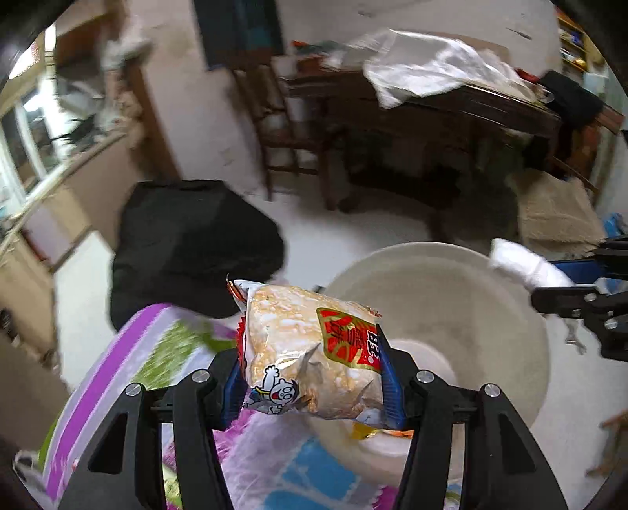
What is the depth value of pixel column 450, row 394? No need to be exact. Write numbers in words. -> Six centimetres
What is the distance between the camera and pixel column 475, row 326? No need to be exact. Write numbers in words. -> Twenty-seven centimetres
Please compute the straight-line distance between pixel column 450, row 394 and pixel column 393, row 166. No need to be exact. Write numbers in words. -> One hundred nineteen centimetres
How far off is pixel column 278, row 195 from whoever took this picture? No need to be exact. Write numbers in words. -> One hundred forty-six centimetres
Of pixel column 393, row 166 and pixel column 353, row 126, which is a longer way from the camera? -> Pixel column 393, row 166
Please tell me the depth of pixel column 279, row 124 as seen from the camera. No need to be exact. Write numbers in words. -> One hundred forty-six centimetres
